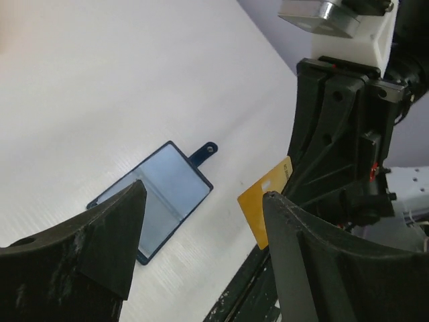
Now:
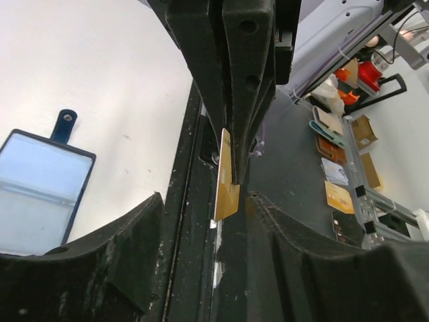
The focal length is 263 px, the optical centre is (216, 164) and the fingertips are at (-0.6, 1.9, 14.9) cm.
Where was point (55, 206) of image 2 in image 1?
[168, 214]
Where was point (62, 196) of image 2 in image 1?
[176, 208]
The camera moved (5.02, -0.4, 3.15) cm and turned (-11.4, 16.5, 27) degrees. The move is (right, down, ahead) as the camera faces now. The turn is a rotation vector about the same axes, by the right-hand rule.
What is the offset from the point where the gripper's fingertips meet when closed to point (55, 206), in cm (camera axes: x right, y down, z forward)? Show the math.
In image 1: (168, 214)
Lens distortion: small
Without the rotation = (168, 214) rotated by (11.4, -16.5, -27) degrees = (107, 200)
Shift in x = 107 − 55 = 52 px
Pixels from centre = 107 − 216 = -109 px
Depth = (focal length × move right − pixels from centre × move ahead) / shift = (263 × 5.02 − (-109) × 3.15) / 52 = (1320.26 − (-343.35)) / 52 = 1663.61 / 52 = 32.0 cm
Right of the camera ≈ -19.8 cm
Down from the camera ≈ 5.2 cm
From the fingertips = (right, down, depth) − fingertips = (-19.8, 5.2, 32.0) − (-0.6, 1.9, 14.9) = (-19.2, 3.3, 17.1) cm
If I closed now, would that point be between the fingertips? no
